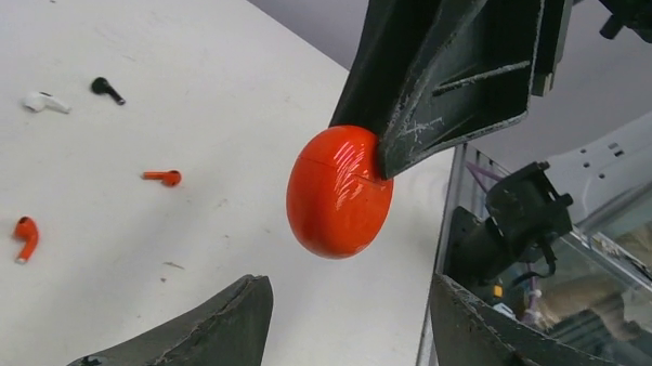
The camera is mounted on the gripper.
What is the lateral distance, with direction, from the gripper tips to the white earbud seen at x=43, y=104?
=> Something like 26.6 centimetres to the left.
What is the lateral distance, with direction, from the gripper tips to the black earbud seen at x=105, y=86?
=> Something like 23.8 centimetres to the left.
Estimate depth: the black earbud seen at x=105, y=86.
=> Looks like 40.8 centimetres.
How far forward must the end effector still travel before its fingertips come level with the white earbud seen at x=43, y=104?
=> 23.3 centimetres forward.
